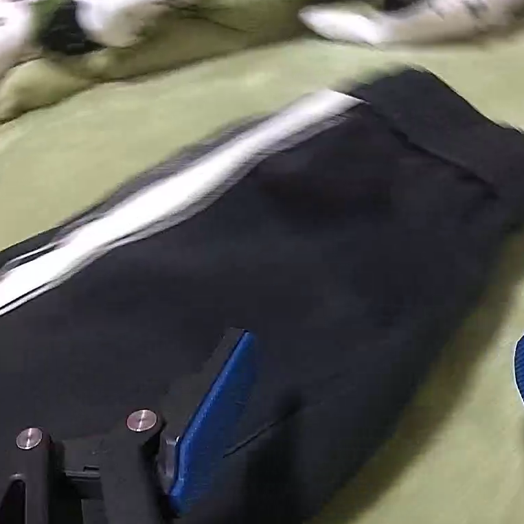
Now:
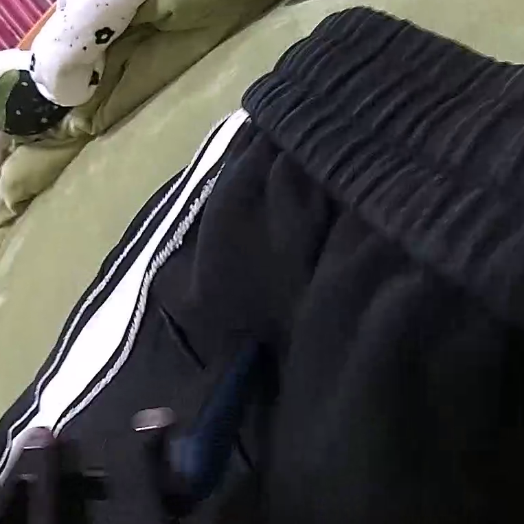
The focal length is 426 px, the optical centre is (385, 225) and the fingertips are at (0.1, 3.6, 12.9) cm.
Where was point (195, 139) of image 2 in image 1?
[237, 109]
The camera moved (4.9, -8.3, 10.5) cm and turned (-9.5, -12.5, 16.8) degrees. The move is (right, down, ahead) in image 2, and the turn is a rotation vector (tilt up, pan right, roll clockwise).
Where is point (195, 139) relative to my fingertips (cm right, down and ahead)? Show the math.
Same point in image 1: (237, 109)
Lens distortion: large, but it has little effect on this depth
Corrected for the turn = (237, 109) rotated by (9.5, 12.5, -16.8) degrees = (293, 74)
Disparity in x = 293 − 195 = 98 px
Pixels from centre = 293 − 385 = -92 px
Depth = (focal length × move right − pixels from centre × move ahead) / disparity = (426 × 4.9 − (-92) × 10.5) / 98 = (2087.4 − (-966)) / 98 = 3053.4 / 98 = 31.2 cm
Right of the camera ≈ -15.2 cm
Down from the camera ≈ -6.9 cm
Offset = (right, down, depth) − fingertips = (-15.2, -6.9, 31.2) − (0.1, 3.6, 12.9) = (-15.3, -10.5, 18.3) cm
Between the fingers? no
